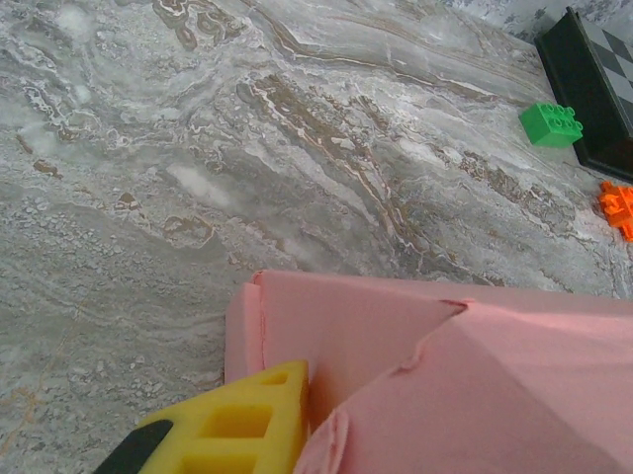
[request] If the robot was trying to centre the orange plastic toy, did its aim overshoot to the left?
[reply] yes
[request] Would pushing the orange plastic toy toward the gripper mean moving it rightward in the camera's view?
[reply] no
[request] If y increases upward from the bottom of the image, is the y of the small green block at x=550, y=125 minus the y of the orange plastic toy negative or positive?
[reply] positive
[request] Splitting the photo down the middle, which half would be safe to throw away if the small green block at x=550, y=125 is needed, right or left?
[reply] left
